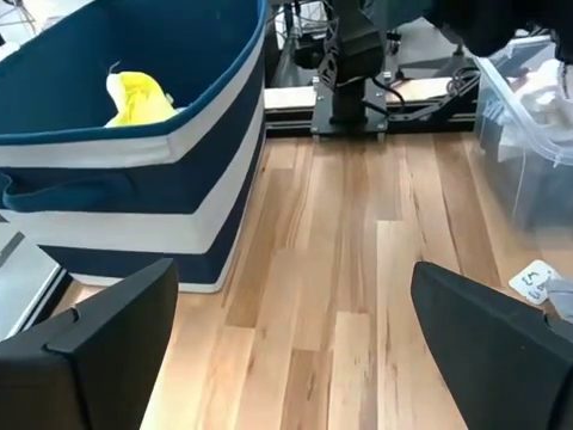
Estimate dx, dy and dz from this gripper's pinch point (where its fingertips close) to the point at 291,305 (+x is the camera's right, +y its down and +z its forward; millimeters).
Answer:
(3, 89, 359)

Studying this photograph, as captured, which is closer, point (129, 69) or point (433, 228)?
point (433, 228)

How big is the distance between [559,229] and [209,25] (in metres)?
0.566

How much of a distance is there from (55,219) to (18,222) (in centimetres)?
5.8

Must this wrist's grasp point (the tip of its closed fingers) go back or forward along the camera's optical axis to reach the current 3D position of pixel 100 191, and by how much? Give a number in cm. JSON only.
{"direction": "forward", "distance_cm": 22.5}

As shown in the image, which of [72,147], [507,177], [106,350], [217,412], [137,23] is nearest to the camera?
[106,350]

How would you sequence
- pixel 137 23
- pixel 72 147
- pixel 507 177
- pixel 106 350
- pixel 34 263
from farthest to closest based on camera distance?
pixel 34 263 → pixel 137 23 → pixel 507 177 → pixel 72 147 → pixel 106 350

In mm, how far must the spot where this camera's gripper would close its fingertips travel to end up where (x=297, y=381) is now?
329

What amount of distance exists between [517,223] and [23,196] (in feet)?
1.845

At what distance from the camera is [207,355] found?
1.428ft

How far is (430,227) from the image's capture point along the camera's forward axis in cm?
53.8

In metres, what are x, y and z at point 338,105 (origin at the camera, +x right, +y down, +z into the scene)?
(0.089, -0.190, 0.682)

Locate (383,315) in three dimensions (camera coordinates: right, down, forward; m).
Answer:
(0.109, 0.114, 0.444)

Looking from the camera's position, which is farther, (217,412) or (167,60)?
(167,60)

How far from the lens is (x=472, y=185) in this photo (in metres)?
0.595

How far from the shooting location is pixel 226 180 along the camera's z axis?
0.425m

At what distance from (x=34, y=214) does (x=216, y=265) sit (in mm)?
210

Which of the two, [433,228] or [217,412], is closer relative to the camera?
[217,412]

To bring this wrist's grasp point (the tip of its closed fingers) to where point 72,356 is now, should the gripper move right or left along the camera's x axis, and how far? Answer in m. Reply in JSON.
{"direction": "left", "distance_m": 0.035}

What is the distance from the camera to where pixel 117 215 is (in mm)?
383

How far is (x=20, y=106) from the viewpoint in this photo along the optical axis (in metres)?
0.454

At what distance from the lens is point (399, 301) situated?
454 millimetres

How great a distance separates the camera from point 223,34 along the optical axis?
600 millimetres

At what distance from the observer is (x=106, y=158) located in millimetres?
316

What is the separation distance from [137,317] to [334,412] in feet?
1.152

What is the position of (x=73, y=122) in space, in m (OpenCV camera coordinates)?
(-0.304, -0.132, 0.529)

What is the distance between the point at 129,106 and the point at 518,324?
0.508 meters
